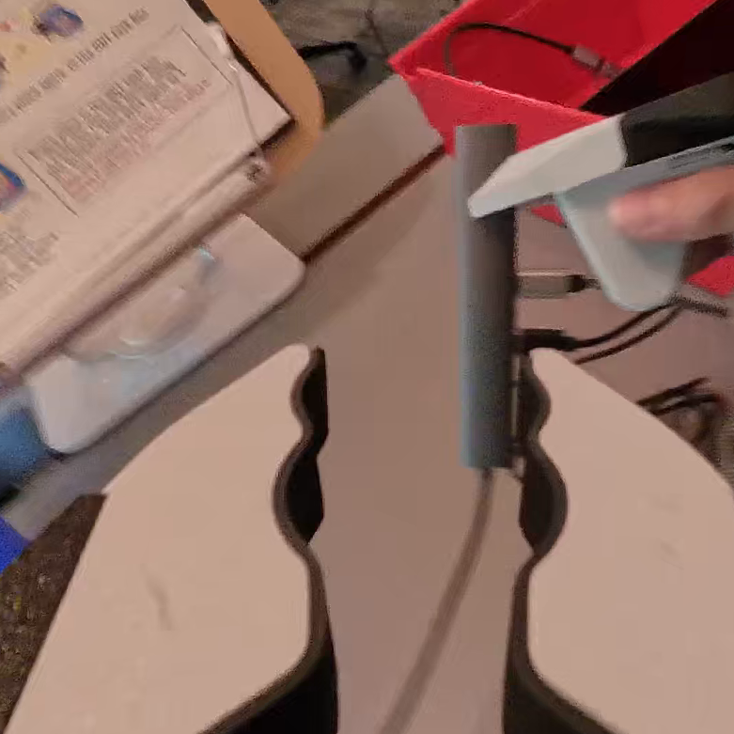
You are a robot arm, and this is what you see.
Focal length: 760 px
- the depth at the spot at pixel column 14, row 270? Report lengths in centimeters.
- Somewhere near 46 cm.
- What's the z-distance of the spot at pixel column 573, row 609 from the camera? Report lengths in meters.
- About 0.07 m from the camera.
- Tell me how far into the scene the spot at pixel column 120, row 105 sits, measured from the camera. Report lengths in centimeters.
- 48 cm, roughly.
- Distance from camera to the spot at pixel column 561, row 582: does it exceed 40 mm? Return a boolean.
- true
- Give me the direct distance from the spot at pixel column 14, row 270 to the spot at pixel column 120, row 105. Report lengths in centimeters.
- That's roughly 12 cm.
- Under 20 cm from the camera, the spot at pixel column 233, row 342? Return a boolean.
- false
